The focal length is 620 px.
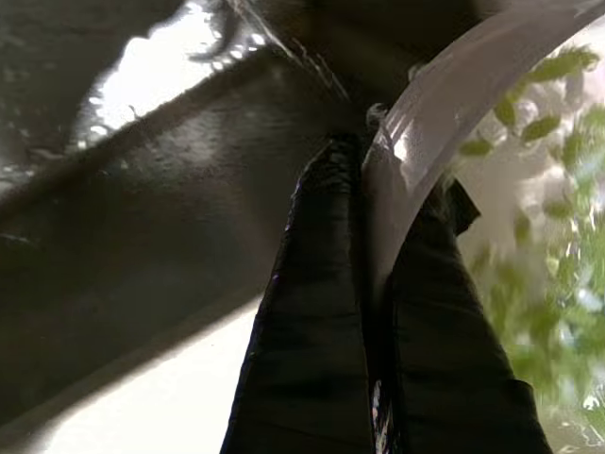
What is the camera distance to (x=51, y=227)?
1.304 ft

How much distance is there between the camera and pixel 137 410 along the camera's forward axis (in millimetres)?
280

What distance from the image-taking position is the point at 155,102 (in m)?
0.386

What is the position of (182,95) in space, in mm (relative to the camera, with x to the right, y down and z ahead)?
(-76, -84, 389)

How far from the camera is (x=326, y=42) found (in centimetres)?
36.0

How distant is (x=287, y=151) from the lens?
15.53 inches

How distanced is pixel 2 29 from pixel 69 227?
126 mm

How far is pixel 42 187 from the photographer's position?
393 mm

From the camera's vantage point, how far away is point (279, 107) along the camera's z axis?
0.390 meters

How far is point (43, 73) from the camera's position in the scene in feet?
1.192

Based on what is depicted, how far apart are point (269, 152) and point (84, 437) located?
198 millimetres

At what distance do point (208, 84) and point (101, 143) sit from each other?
0.078 meters

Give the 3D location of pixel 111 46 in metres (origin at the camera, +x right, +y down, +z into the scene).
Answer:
(-0.114, -0.108, 0.365)

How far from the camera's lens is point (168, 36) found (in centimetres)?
37.0

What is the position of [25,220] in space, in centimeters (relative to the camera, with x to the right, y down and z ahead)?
(-18.0, -0.4, 39.7)

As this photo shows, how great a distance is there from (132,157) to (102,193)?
0.101 feet
